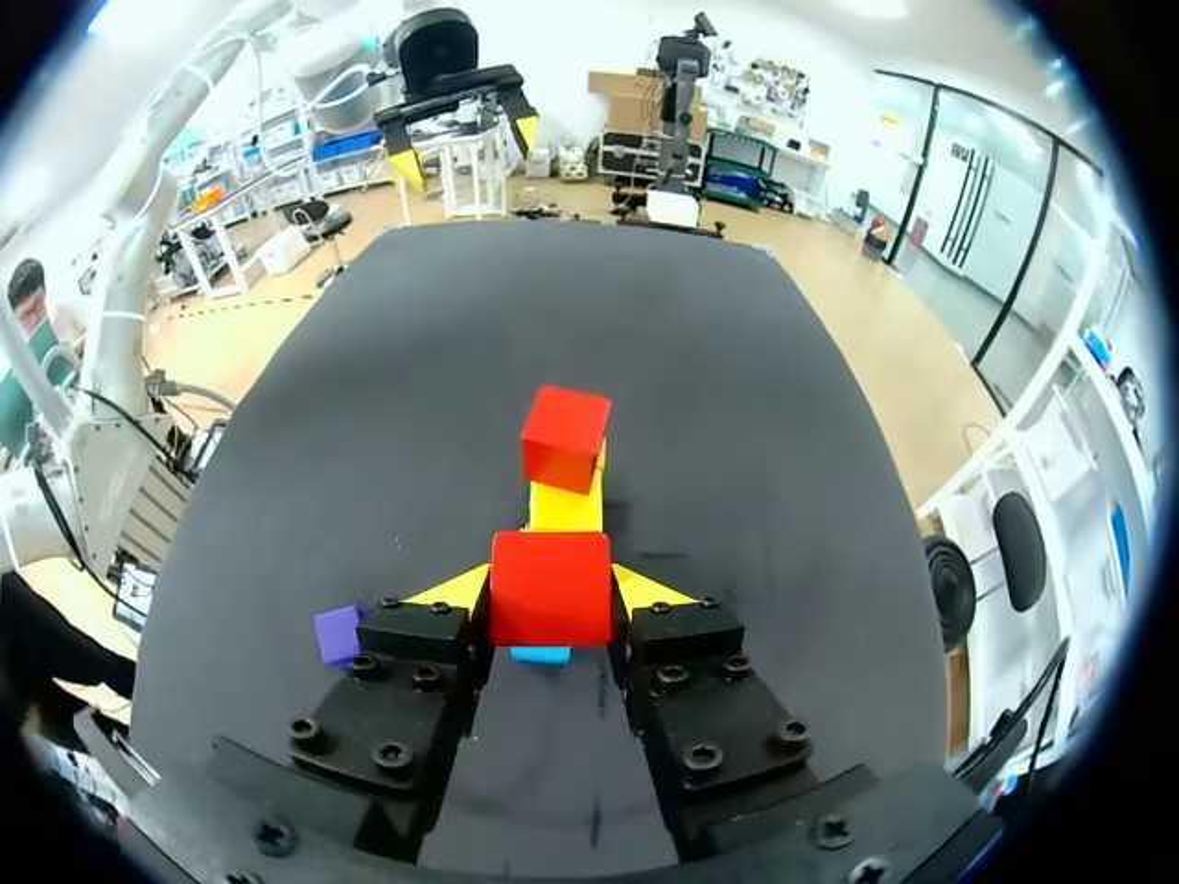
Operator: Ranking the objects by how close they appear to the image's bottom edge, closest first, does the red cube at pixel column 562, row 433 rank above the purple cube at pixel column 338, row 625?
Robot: No
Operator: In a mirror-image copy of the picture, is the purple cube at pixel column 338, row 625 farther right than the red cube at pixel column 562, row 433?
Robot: Yes
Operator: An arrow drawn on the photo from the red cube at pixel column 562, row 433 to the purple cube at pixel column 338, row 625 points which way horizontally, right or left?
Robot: Left
